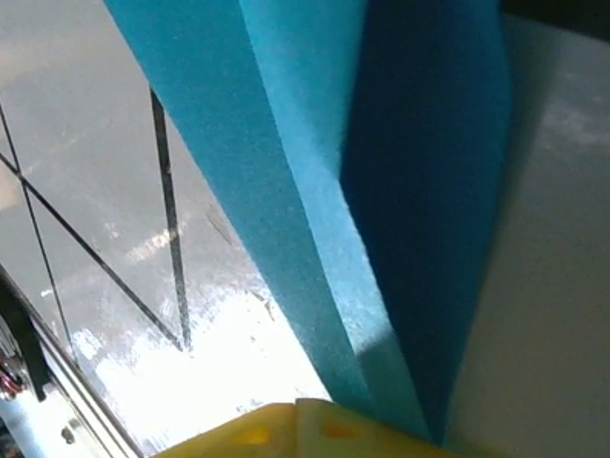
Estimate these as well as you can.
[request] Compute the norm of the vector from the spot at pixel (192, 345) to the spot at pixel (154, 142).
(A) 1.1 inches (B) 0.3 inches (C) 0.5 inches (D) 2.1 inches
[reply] D
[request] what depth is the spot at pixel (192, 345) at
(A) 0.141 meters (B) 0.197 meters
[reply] A
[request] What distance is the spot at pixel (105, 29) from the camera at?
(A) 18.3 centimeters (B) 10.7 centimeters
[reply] B
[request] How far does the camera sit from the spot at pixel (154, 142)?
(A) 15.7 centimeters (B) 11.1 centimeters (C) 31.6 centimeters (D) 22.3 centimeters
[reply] B
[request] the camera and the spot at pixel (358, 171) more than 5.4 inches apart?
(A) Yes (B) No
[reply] B
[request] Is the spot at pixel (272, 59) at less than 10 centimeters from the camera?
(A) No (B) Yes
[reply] B
